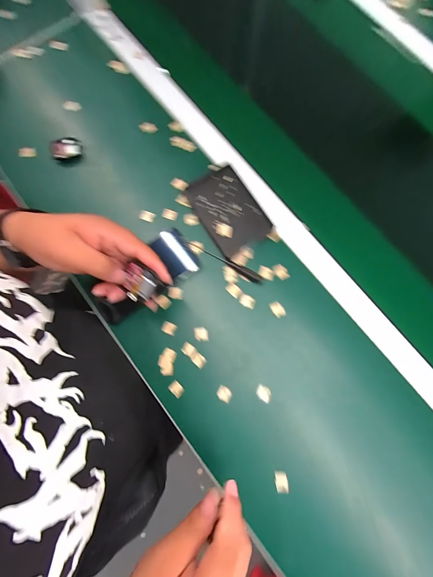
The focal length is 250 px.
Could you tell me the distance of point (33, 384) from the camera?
22.6 cm

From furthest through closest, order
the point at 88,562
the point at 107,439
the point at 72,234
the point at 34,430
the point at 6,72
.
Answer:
the point at 6,72, the point at 88,562, the point at 107,439, the point at 72,234, the point at 34,430

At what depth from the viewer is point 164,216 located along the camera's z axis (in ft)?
1.35

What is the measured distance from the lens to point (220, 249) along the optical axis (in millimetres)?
392

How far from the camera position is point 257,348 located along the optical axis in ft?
1.37

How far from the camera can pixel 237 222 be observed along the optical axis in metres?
0.39

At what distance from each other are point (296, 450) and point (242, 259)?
31.9cm

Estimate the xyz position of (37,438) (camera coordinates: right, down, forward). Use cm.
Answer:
(-14.6, 12.2, 20.2)

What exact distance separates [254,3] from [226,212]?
749 millimetres

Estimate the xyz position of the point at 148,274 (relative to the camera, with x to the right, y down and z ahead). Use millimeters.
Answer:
(-73, -15, 267)

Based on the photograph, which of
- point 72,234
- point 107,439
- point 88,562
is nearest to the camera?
point 72,234

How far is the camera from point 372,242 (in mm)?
399

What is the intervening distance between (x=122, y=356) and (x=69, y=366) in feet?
0.32

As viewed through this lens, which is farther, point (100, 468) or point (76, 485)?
point (100, 468)

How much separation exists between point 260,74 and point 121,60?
0.80 m

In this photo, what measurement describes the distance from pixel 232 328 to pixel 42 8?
73.7cm

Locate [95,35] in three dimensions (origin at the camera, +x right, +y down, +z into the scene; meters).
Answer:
(-0.229, -0.479, 0.470)

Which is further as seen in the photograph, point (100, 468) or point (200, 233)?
point (200, 233)

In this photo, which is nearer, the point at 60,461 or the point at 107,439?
the point at 60,461

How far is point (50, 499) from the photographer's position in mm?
192

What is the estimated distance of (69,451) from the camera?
223 millimetres

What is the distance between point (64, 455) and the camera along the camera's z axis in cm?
21.6

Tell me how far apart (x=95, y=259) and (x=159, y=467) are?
40.7 cm
